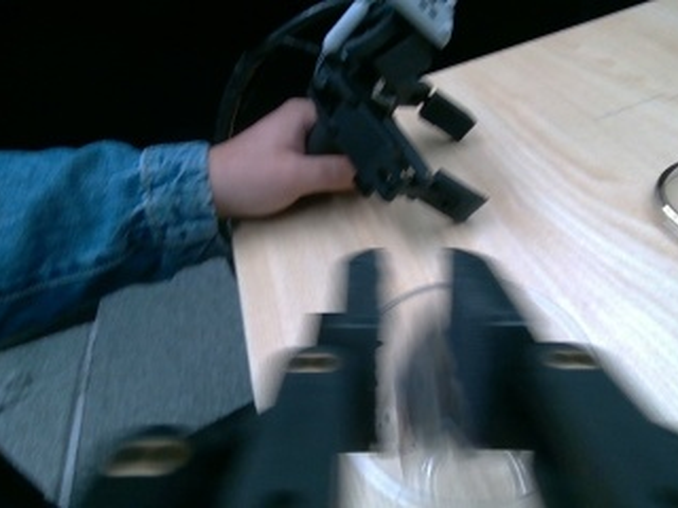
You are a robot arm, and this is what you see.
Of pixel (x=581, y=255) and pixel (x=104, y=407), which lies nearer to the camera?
pixel (x=581, y=255)
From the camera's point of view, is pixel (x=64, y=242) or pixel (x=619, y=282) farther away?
pixel (x=64, y=242)
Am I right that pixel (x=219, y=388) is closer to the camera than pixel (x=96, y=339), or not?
yes
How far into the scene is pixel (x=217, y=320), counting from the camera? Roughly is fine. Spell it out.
one hundred seventeen centimetres
